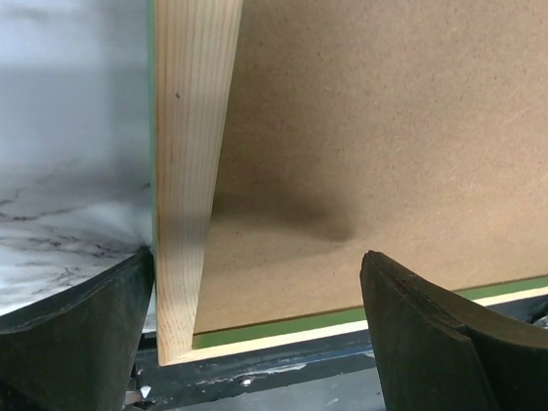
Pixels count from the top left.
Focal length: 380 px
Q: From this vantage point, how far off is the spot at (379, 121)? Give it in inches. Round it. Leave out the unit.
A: 5
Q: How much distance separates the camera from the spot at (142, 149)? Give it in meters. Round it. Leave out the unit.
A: 0.11
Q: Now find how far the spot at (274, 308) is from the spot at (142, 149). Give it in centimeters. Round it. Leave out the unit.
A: 13
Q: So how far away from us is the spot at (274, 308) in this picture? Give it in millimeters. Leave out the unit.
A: 212
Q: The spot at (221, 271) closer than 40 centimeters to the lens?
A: yes
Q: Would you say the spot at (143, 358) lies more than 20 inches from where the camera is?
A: no
